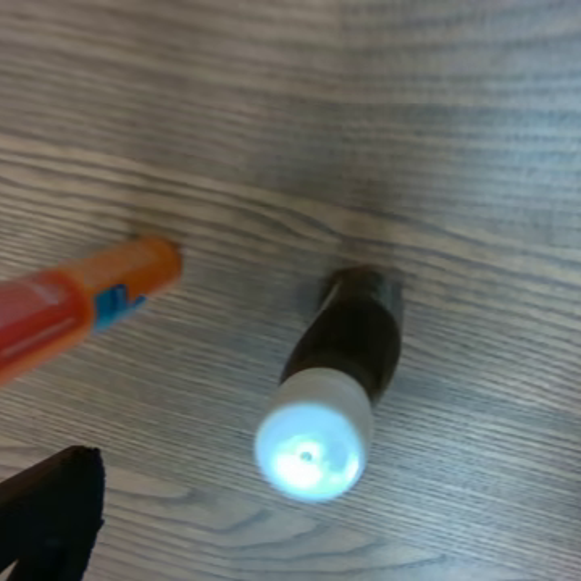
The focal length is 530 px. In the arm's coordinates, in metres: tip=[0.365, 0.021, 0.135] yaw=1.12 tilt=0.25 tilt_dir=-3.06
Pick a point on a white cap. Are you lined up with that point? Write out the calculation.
White cap: at (315, 428)
Going straight down, the gripper lands at: (362, 380)
Error right in the picture ≈ -0.009 m
Error up in the picture ≈ -0.008 m
Picture right, in the arm's axes = (cos(yaw), sin(yaw)) = (cos(1.12), sin(1.12)) = (0.436, 0.900)
Picture up, in the arm's axes = (-sin(yaw), cos(yaw)) = (-0.900, 0.436)
Move = error right · picture right + error up · picture up = -0.009 · (0.436, 0.900) + (-0.008) · (-0.900, 0.436) = (0.003, -0.012) m
Goal = tip + move = (0.365, 0.021) + (0.003, -0.012) = (0.368, 0.009) m
Length of the move = √(0.003² + (-0.012)²) = 0.012 m
Lined up (within 0.02 m)? 0.012 < 0.02, so yes
